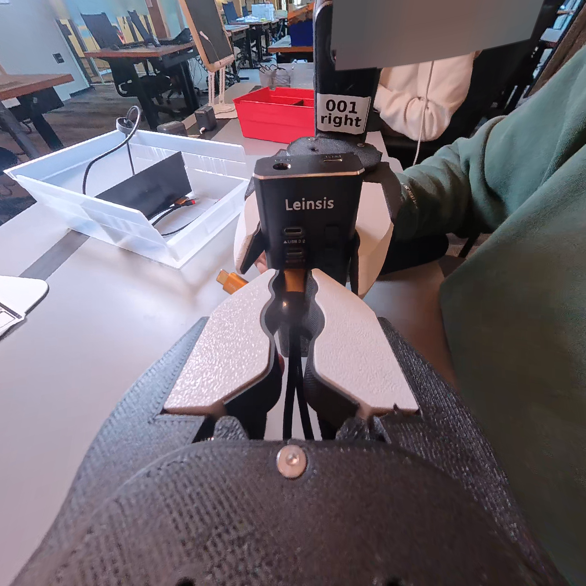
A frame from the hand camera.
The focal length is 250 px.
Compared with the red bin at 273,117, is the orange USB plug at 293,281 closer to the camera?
yep
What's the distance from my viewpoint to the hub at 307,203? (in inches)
4.5 in
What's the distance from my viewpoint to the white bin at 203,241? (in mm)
373 mm
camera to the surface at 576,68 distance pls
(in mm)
212 mm
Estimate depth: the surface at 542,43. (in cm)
199.3 cm
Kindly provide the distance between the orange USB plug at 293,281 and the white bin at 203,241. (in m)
0.279 m
